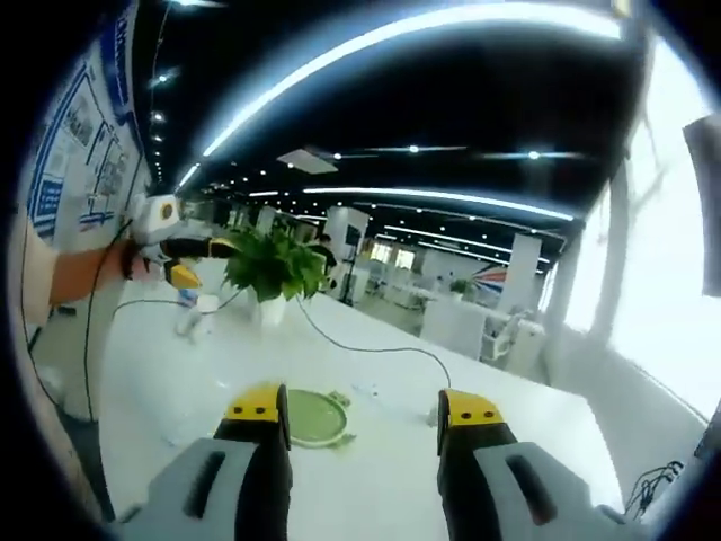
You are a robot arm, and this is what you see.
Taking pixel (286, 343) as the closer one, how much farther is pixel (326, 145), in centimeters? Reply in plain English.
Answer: Relative to the camera, pixel (326, 145) is deeper than pixel (286, 343) by 294.4 centimetres.
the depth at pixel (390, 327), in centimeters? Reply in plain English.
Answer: The distance from the camera to pixel (390, 327) is 116.8 centimetres.
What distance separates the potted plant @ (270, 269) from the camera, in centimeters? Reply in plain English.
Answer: The camera is separated from the potted plant @ (270, 269) by 66.4 centimetres.
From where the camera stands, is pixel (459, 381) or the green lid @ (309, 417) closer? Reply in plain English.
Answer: Between pixel (459, 381) and the green lid @ (309, 417), the one closer to the camera is the green lid @ (309, 417).
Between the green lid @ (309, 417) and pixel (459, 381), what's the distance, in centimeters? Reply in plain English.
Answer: As the crow flies, the green lid @ (309, 417) to pixel (459, 381) is 50.5 centimetres.
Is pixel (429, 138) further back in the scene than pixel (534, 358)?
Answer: yes
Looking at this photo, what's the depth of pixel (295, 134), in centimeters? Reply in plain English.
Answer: Along the camera's viewing axis, pixel (295, 134) is 333.5 centimetres out.
